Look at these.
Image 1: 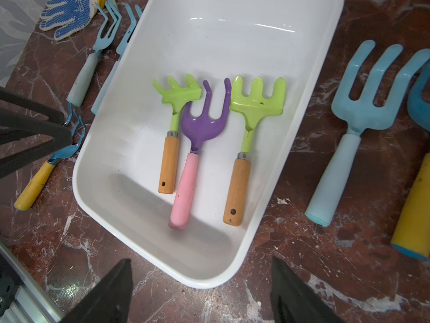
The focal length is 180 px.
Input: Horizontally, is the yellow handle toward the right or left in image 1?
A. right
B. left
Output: B. left
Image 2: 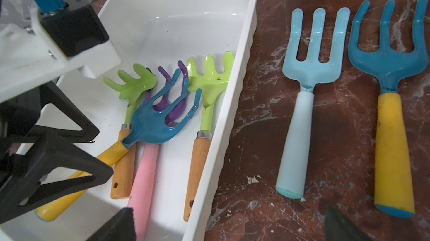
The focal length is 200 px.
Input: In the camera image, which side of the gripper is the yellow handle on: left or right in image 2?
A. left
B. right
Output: B. right
